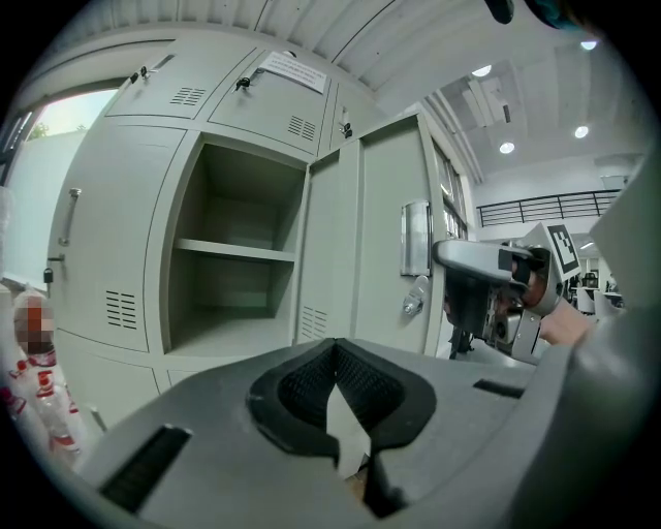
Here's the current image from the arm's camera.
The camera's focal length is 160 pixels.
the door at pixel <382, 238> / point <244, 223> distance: 0.603 meters.
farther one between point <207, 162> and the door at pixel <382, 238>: Point <207, 162>.
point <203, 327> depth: 0.325 meters.
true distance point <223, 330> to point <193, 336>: 0.081 meters.
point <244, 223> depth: 0.605 meters.
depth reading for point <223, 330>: 0.337 meters.
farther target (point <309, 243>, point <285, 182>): Point <285, 182>.
